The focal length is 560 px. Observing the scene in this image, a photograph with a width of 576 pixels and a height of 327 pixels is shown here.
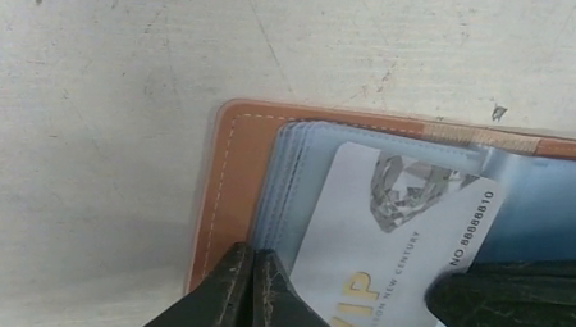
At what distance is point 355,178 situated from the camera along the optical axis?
15.2 centimetres

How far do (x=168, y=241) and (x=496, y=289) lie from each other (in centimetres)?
9.4

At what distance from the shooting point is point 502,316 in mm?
159

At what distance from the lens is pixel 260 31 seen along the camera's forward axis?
5.14 inches

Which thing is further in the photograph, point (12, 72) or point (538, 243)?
point (538, 243)

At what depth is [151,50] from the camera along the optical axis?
0.124m

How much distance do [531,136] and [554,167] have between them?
13 millimetres

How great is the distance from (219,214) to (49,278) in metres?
0.047

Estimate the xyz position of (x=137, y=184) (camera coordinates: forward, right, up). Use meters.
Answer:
(0.137, -0.037, -0.005)

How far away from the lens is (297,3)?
0.131m

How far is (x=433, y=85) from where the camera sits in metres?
0.155

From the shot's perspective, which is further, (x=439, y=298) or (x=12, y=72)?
(x=439, y=298)

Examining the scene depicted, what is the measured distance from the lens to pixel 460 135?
16.6 centimetres

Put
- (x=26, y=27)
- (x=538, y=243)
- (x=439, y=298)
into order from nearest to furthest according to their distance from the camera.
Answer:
(x=26, y=27) → (x=439, y=298) → (x=538, y=243)

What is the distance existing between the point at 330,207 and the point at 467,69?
0.176ft

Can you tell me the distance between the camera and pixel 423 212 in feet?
0.531

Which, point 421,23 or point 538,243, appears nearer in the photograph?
point 421,23

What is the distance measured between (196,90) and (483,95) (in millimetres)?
84

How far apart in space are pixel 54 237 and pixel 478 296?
118 millimetres

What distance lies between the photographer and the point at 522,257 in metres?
0.186

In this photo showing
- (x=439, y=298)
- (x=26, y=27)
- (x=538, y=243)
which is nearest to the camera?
(x=26, y=27)

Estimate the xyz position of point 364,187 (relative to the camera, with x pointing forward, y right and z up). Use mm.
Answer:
(154, 21, -7)

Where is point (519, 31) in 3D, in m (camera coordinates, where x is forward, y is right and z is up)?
(0.157, 0.064, 0.036)
